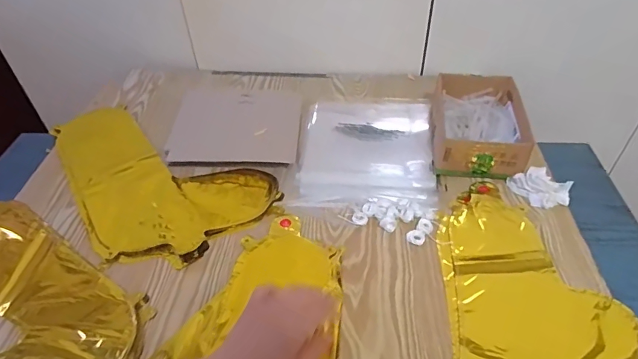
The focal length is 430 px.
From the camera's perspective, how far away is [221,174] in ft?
2.232

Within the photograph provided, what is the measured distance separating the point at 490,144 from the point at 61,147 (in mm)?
689

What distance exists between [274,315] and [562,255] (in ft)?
1.248

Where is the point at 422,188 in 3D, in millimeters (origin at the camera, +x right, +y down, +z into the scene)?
(153, 13, 635)

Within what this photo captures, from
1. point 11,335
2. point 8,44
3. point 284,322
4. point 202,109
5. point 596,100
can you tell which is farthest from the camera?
point 8,44

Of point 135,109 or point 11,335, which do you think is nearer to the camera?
point 11,335

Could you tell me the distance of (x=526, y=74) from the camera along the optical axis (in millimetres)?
831

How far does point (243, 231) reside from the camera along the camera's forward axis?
1.925 feet

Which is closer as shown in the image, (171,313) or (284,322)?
(284,322)

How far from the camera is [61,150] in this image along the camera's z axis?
723 millimetres

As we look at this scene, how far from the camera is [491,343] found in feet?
1.512

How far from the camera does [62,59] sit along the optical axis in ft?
3.542

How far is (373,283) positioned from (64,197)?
474 millimetres

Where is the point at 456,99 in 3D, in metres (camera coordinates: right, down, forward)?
(0.232, -0.134, 0.723)

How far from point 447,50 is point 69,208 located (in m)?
0.720

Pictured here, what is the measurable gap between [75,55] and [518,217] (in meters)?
1.086

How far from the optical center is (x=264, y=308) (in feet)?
1.351

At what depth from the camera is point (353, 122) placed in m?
0.746

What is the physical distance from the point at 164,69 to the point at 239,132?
1.024 ft

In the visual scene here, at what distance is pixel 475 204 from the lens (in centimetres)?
61.0

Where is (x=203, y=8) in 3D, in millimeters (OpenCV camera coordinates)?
(-228, -338, 849)

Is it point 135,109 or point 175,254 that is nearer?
point 175,254

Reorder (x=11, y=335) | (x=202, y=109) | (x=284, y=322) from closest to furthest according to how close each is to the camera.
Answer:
(x=284, y=322)
(x=11, y=335)
(x=202, y=109)
